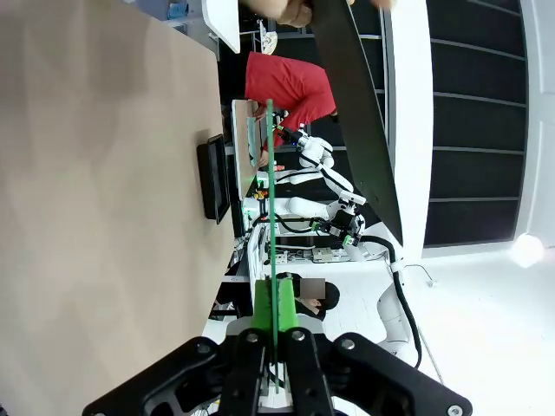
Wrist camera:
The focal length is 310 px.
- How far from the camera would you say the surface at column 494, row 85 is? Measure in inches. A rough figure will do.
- 161 inches
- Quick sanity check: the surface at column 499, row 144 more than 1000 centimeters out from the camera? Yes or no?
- No
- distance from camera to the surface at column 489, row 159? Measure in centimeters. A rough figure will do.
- 456 centimeters
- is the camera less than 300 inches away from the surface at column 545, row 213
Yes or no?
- Yes
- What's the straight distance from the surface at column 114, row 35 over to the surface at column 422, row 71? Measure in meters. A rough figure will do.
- 4.70 meters
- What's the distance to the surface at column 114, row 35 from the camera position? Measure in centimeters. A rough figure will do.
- 29 centimeters
